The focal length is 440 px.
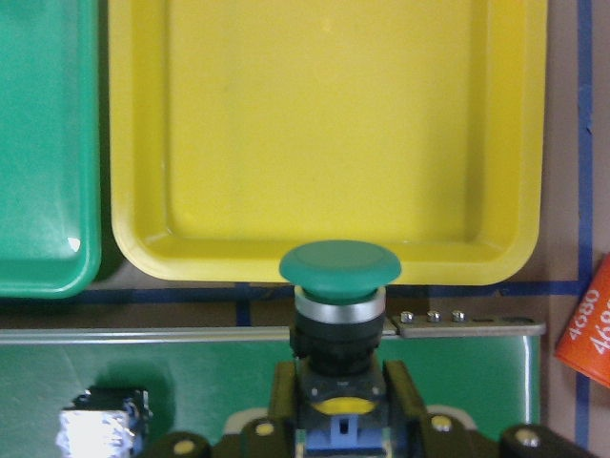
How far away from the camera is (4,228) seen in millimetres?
299

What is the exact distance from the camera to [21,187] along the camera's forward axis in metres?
0.298

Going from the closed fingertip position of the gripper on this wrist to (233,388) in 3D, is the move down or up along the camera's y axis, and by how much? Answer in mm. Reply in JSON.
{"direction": "down", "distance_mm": 29}

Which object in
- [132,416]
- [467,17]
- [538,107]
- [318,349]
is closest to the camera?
[318,349]

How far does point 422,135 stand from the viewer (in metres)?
0.297

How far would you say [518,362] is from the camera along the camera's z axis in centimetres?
23.9

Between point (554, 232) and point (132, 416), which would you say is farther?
point (554, 232)

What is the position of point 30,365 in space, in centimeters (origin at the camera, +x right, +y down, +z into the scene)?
(-15.0, 7.5, 24.0)

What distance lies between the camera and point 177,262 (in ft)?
0.897

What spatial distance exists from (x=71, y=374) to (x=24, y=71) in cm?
20.1

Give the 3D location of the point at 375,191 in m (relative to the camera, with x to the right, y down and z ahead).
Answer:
(0.046, -0.025, 0.299)

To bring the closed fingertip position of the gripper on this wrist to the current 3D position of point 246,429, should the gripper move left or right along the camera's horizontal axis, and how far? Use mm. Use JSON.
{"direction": "left", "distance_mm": 27}

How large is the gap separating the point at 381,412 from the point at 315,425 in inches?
0.81

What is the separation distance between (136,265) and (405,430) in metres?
0.205

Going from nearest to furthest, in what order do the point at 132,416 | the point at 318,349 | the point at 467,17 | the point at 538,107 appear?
the point at 318,349 < the point at 132,416 < the point at 538,107 < the point at 467,17

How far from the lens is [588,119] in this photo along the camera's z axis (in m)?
0.297

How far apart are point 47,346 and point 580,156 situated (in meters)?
0.350

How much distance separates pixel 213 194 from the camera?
0.299 metres

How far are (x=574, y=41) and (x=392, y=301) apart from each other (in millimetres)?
212

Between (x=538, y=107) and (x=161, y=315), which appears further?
(x=161, y=315)

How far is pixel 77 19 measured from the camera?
11.45 inches

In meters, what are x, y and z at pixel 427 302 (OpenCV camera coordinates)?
(0.083, 0.051, 0.305)

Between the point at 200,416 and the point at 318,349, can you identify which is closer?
the point at 318,349

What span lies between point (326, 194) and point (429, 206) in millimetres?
70

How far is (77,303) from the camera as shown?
304 mm

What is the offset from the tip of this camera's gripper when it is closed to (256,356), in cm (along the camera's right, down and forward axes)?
(-3.9, 1.1, 7.9)

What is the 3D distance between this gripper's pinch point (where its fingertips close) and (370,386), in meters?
0.029
